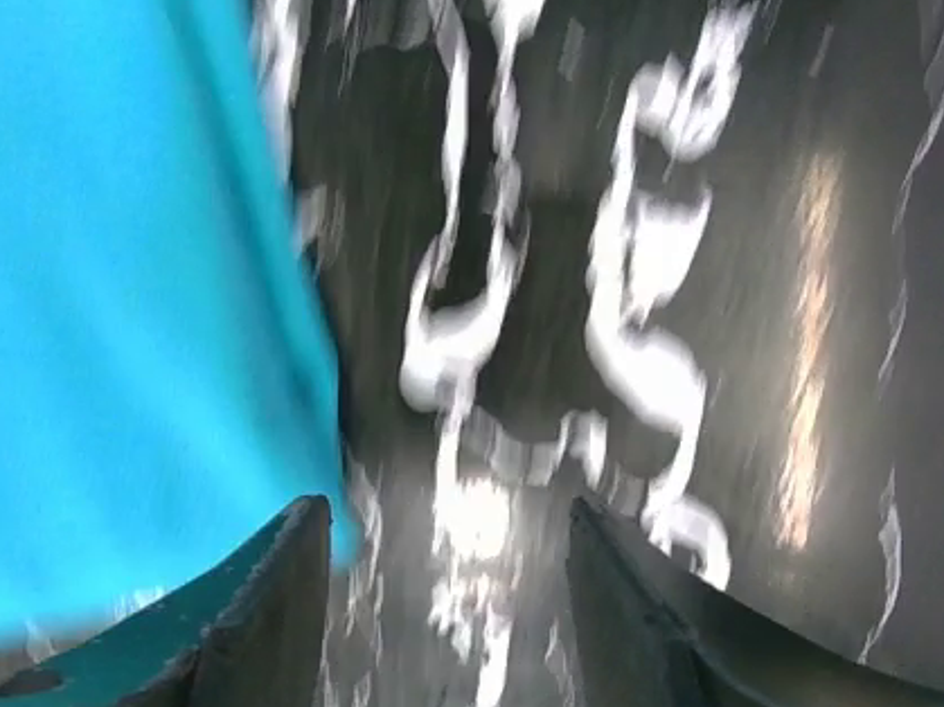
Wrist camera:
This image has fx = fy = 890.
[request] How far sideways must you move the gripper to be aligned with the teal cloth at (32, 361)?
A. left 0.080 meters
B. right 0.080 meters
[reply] A.
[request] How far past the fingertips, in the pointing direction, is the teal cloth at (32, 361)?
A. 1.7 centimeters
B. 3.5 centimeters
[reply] B.
